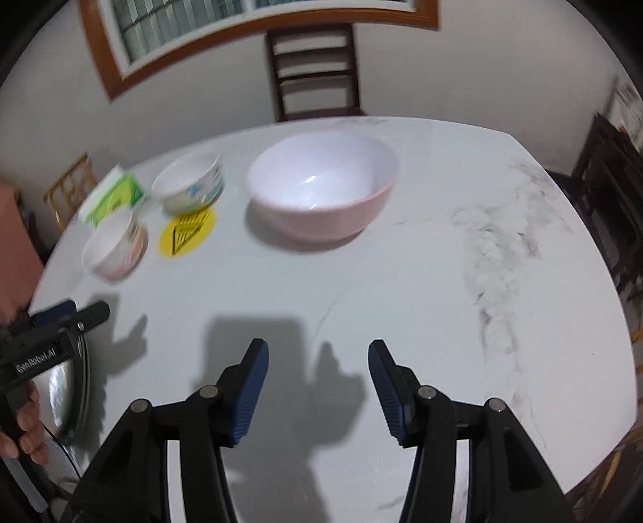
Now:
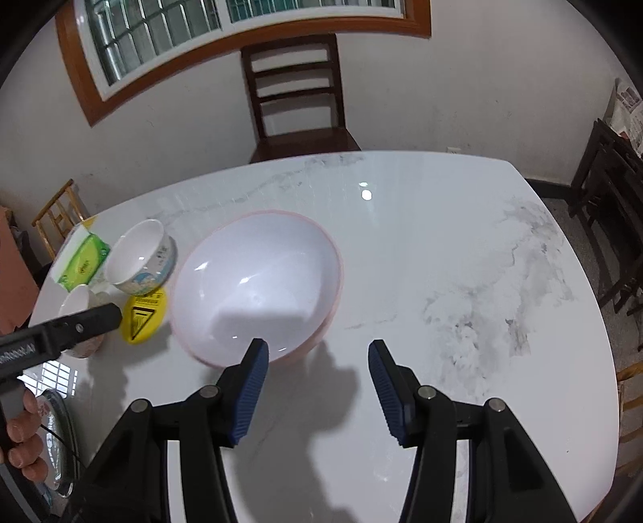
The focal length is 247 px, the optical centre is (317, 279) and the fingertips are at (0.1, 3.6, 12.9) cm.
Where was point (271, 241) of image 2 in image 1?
[325, 153]
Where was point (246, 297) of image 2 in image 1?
[299, 200]
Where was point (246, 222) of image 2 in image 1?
[299, 138]
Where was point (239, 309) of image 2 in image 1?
[293, 208]
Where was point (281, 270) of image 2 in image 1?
[331, 179]
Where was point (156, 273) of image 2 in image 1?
[207, 191]
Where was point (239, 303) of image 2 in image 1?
[293, 204]
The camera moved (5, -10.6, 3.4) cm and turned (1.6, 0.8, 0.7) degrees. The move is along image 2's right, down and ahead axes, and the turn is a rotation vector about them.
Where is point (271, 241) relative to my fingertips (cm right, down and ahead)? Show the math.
In image 1: (325, 153)
Lens distortion: too large to triangulate
Depth by eye ≈ 24.7 cm
Right of the camera = (x - centre x) * depth / focal length = (271 - 317) * 24.7 / 247 = -4.6 cm
Down from the camera = (y - centre y) * depth / focal length = (241 - 279) * 24.7 / 247 = -3.8 cm
From the fingertips = (right, down, depth) - fingertips = (-4.6, -3.8, 24.7) - (0.1, 3.6, 12.9) = (-4.7, -7.4, 11.8) cm
Would closing now pinch that exact spot? no
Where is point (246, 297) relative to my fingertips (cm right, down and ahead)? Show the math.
In image 1: (299, 200)
Lens distortion: small
Corrected for the turn = (299, 200) rotated by (-1.6, -0.8, -0.7) degrees = (295, 208)
Shift in y = 208 - 297 = -89 px
Pixels from centre = 208 - 279 = -71 px
Depth = (focal length * move down - pixels from centre * move ahead) / shift = (247 * (-10.6) - (-71) * 3.4) / (-89) = (-2618.2 - (-241.4)) / (-89) = -2376.8 / (-89) = 26.7 cm
Right of the camera ≈ -8.0 cm
Down from the camera ≈ 2.1 cm
From the fingertips = (right, down, depth) - fingertips = (-8.0, 2.1, 26.7) - (0.1, 3.6, 12.9) = (-8.1, -1.5, 13.8) cm
Would closing now pinch that exact spot? no
